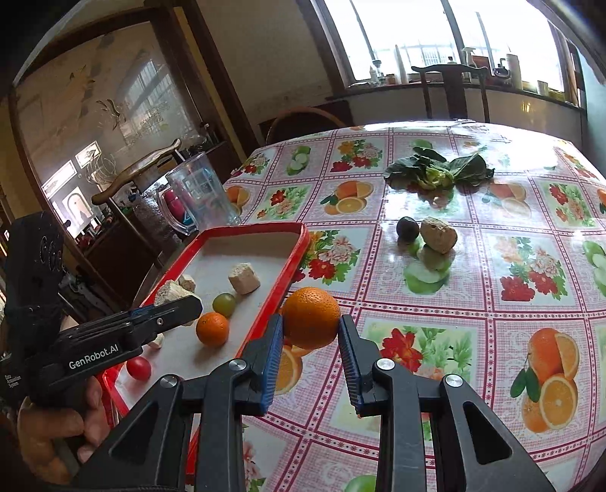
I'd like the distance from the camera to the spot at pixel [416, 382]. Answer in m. 0.066 meters
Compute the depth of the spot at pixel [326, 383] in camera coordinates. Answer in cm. 16.4 centimeters
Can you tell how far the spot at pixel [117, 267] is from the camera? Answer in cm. 93.0 centimeters
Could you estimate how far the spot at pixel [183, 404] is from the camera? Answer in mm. 61 millimeters
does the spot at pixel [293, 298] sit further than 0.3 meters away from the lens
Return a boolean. false
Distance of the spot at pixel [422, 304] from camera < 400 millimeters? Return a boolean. true
